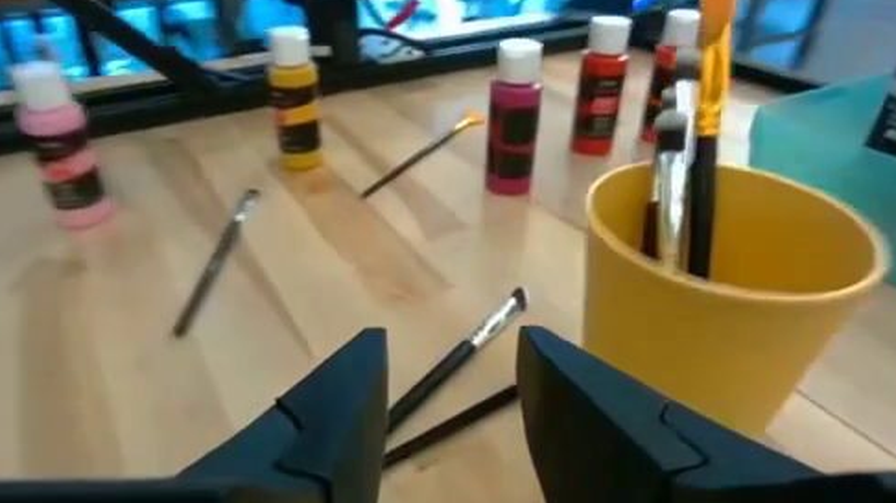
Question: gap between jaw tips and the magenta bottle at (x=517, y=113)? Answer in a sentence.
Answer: The magenta bottle at (x=517, y=113) is located 30.0 centimeters from the end effector's fingertips.

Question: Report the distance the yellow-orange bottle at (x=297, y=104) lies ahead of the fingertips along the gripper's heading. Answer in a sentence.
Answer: Depth-wise, along the approach, the yellow-orange bottle at (x=297, y=104) lies in front of the fingers by 33.6 centimeters.

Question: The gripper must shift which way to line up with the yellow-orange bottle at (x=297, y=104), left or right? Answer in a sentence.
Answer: To grasp the yellow-orange bottle at (x=297, y=104), the jaws have to slide left.

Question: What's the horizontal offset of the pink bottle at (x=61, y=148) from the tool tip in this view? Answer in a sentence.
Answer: Compared with the fingertips, the pink bottle at (x=61, y=148) sits off to the side by 21.7 centimeters left.

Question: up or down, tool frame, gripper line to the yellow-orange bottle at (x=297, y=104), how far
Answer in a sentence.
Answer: For the arm to point straight at the yellow-orange bottle at (x=297, y=104), its up/down shift in the gripper's own frame is 0.6 centimeters up.

